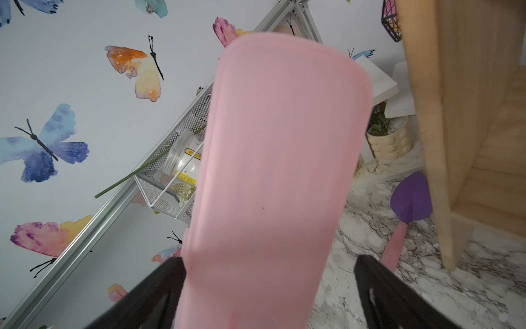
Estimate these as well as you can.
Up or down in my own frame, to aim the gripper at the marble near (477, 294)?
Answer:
down
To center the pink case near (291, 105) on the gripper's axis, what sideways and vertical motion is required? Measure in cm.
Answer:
right 0.7 centimeters, up 7.3 centimeters
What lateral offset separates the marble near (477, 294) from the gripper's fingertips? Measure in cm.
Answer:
right 32.2 centimeters
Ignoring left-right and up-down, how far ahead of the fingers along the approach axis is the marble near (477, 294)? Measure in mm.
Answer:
110 millimeters
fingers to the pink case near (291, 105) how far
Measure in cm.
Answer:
7.6 centimeters
